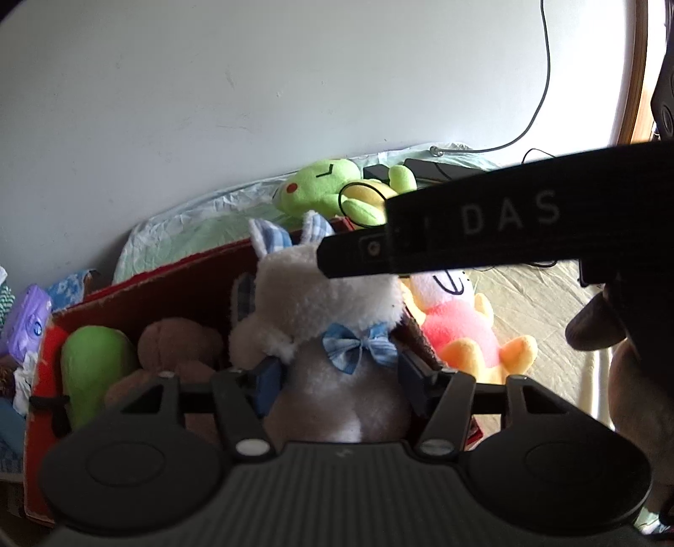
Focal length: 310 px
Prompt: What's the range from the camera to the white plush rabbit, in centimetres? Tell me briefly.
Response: Measured from the camera, the white plush rabbit is 13.9 centimetres away.

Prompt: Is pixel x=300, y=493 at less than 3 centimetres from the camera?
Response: no

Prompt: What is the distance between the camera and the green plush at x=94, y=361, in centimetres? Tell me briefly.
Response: The depth of the green plush at x=94, y=361 is 18.1 centimetres.

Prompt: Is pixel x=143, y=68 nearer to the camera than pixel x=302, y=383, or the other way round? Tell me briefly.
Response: Between pixel x=302, y=383 and pixel x=143, y=68, the one more in the foreground is pixel x=302, y=383.

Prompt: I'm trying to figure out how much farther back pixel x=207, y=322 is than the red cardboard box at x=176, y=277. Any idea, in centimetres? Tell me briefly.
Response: Relative to the red cardboard box at x=176, y=277, pixel x=207, y=322 is further back by 3.8 centimetres.

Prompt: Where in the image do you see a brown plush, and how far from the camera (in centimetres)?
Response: x=176, y=349, 20.1 centimetres

